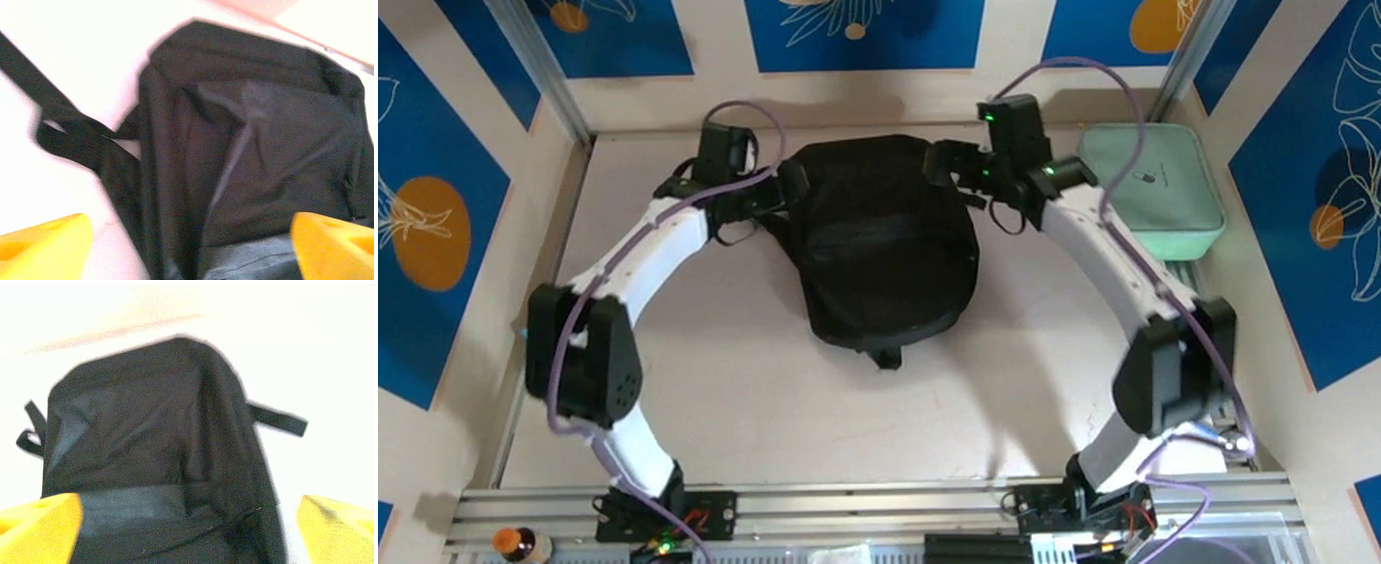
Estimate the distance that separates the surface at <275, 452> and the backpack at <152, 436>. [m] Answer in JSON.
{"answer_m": 0.162}
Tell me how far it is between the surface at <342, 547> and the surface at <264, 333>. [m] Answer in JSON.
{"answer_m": 0.355}
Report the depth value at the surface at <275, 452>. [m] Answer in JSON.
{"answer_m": 0.299}
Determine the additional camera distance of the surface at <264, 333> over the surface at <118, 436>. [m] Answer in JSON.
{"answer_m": 0.061}
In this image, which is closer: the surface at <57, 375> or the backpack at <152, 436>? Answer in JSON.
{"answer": "backpack at <152, 436>"}
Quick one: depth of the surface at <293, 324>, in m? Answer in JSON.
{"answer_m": 0.353}
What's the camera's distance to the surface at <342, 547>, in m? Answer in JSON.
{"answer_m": 0.068}
